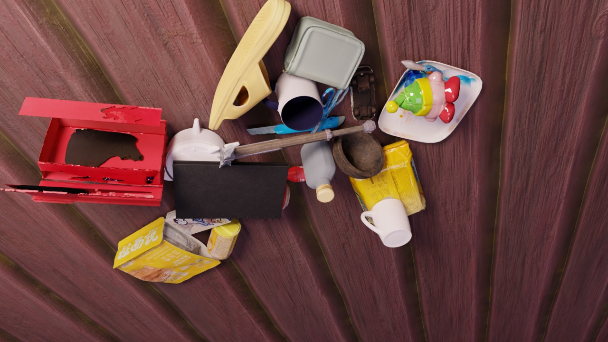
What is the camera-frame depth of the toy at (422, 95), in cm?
84.7
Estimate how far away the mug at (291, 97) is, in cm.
82.2
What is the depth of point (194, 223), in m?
1.021
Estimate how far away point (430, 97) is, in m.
0.916
